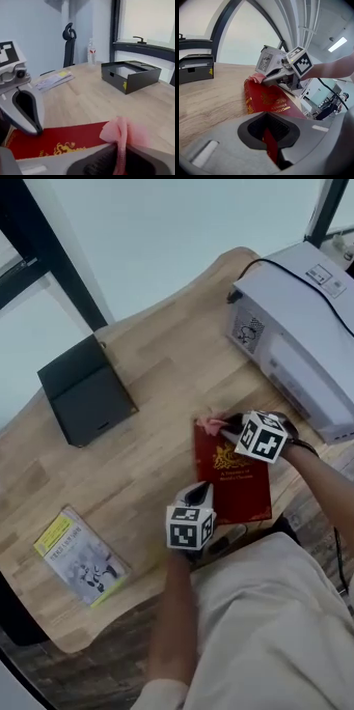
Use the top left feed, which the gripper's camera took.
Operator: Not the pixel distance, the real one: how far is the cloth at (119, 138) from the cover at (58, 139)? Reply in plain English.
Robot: approx 4.4 inches
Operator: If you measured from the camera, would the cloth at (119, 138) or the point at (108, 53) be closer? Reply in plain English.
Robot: I'd say the cloth at (119, 138).
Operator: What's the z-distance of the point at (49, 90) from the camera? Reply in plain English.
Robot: 17.6 inches or so.
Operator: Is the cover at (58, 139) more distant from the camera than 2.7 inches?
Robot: yes
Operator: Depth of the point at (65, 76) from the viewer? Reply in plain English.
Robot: Depth: 19.9 inches.
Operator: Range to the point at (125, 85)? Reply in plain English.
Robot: About 10.7 inches.
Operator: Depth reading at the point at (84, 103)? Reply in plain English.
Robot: Approximately 11.3 inches.
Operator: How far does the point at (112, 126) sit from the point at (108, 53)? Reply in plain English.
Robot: Looks like 47.8 inches.
